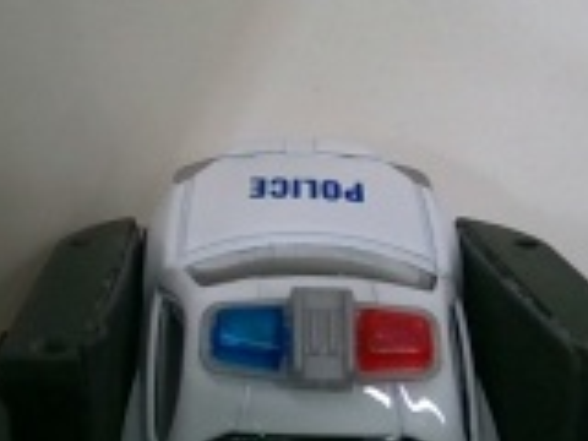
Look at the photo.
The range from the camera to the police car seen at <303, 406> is 3.1 inches.
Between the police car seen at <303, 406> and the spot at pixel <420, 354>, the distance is 0.5 inches.
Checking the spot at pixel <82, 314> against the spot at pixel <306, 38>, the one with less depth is the spot at pixel <82, 314>.
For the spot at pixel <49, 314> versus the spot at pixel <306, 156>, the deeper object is the spot at pixel <306, 156>.
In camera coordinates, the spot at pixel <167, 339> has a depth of 3.4 inches.
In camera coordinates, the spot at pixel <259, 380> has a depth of 3.2 inches.
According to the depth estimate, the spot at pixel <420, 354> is 3.3 inches from the camera.
